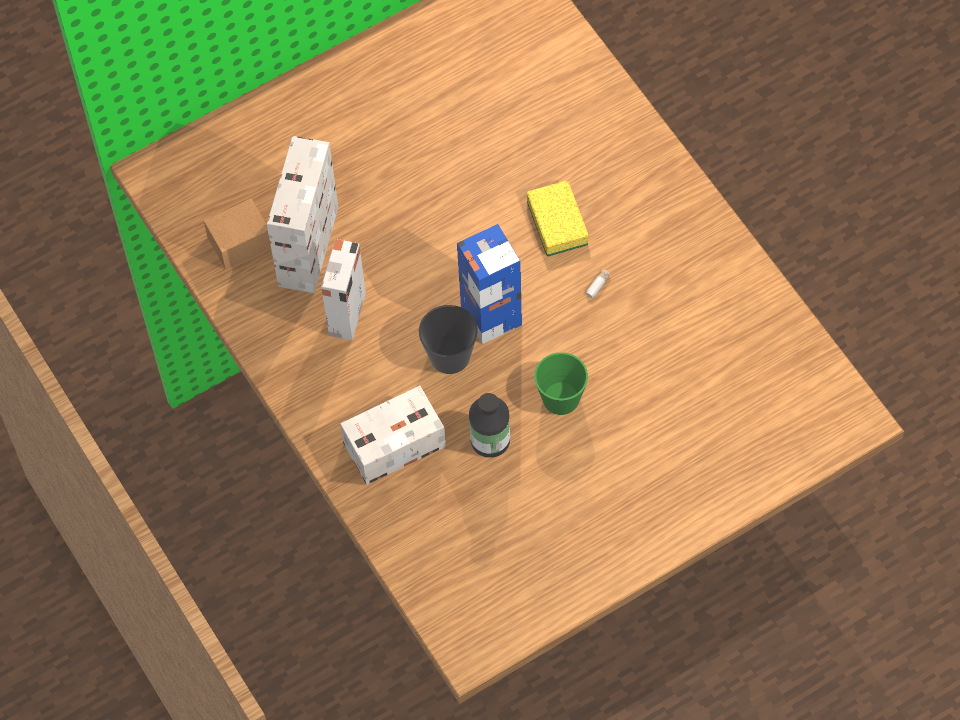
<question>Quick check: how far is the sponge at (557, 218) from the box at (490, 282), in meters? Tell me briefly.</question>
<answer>0.26 m or so.</answer>
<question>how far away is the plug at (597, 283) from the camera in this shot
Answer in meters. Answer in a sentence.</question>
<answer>The depth is 4.26 m.</answer>
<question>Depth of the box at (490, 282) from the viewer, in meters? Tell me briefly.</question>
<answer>Looks like 4.07 m.</answer>
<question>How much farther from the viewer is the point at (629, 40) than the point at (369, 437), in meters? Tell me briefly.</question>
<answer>Just about 1.42 m.</answer>
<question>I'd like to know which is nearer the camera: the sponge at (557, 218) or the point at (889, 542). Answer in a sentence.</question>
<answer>The sponge at (557, 218) sits closer.</answer>
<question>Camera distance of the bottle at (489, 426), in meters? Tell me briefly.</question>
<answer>4.06 m.</answer>
